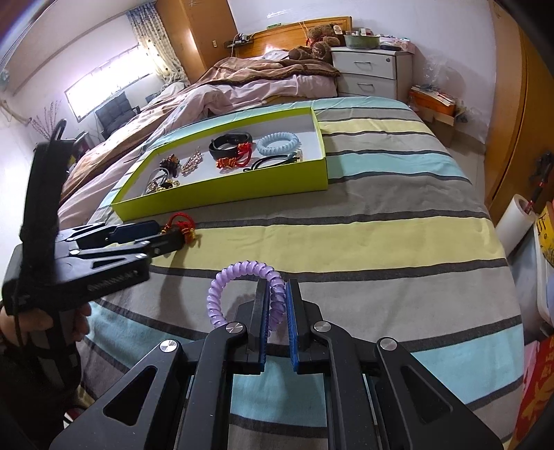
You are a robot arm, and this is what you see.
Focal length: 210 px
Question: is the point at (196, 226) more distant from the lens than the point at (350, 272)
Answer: yes

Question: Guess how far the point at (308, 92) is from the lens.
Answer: 0.946 m

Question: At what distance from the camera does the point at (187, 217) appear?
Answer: 0.206 m

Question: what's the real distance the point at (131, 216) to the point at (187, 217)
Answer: 0.106 m

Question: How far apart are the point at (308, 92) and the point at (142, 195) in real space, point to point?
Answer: 1.029 m

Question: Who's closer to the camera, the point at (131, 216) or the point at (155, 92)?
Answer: the point at (131, 216)

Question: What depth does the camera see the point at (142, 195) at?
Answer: 0.279 m

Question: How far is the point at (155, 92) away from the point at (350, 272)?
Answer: 3.143 m

